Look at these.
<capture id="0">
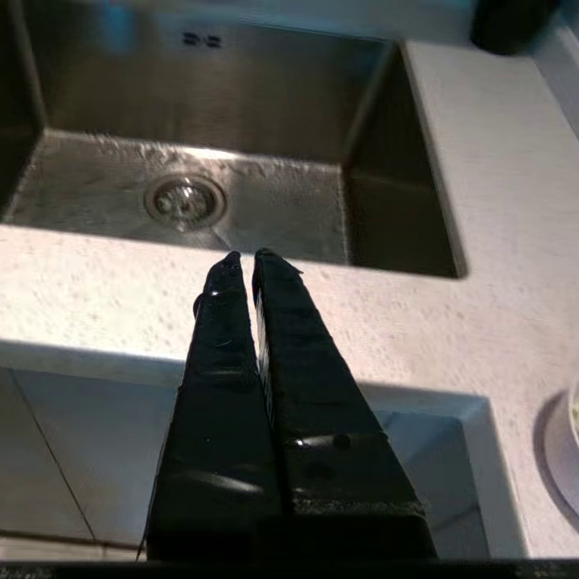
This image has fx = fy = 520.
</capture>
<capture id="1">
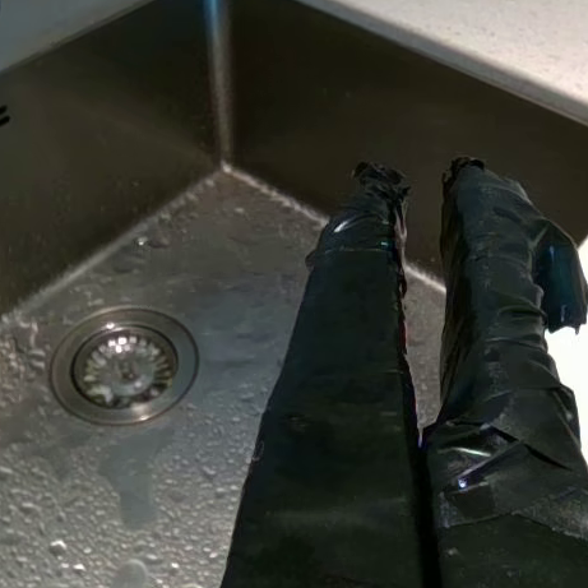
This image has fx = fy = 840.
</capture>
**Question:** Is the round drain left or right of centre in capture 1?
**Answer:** Left.

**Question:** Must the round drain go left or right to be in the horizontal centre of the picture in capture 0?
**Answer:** Right.

